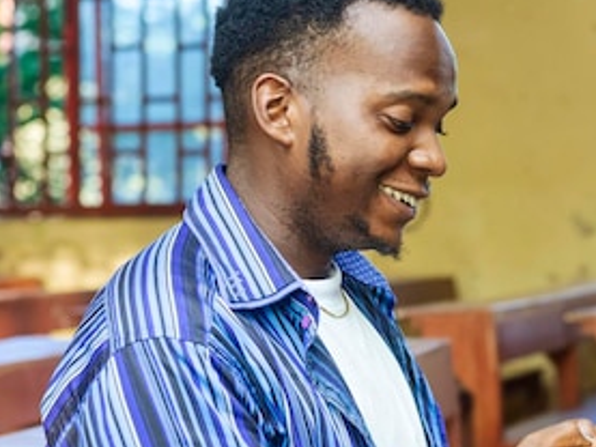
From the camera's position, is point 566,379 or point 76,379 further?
point 566,379

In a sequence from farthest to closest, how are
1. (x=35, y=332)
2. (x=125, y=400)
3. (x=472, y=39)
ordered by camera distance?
1. (x=472, y=39)
2. (x=35, y=332)
3. (x=125, y=400)

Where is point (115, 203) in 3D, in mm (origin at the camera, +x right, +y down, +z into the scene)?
(-759, -85, 7331)

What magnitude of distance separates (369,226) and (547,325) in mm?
3472

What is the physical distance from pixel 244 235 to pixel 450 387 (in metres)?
2.11

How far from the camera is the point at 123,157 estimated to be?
7.32 m

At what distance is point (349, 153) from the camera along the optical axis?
64.6 inches

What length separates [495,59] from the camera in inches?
268

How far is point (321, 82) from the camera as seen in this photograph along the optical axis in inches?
64.8

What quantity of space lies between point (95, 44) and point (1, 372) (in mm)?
4121

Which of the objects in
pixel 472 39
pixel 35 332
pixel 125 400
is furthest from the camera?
pixel 472 39

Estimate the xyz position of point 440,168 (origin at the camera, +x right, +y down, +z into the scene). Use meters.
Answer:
(0.14, -0.05, 1.68)

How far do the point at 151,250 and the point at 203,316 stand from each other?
13 centimetres

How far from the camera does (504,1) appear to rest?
6776 millimetres

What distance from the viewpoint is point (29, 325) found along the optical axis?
5586 mm

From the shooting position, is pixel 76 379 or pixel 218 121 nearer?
pixel 76 379

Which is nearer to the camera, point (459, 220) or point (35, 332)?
point (35, 332)

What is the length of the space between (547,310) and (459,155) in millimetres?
1880

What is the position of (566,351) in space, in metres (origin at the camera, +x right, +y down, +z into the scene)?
(0.87, 0.41, 5.61)

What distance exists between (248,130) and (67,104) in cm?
571

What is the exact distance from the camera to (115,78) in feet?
24.0

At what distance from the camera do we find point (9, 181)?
24.6ft

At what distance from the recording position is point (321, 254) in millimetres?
1718
